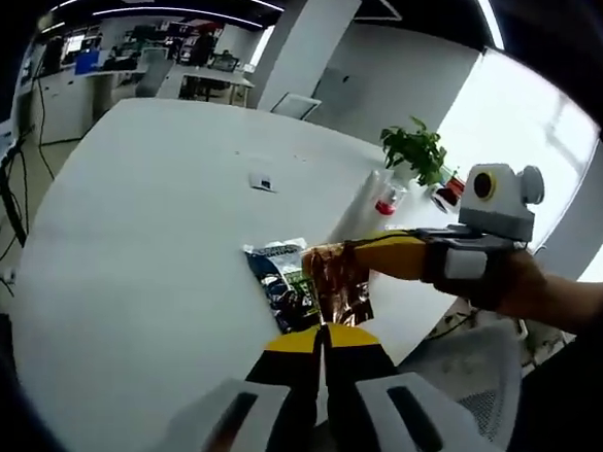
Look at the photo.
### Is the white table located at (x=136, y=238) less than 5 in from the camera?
No.

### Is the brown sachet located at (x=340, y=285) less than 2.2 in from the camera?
No.

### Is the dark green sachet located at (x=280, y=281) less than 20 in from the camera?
Yes.

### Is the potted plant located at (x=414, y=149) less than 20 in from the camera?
No.

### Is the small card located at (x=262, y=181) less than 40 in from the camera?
Yes.

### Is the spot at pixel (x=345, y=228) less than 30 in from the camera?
Yes.

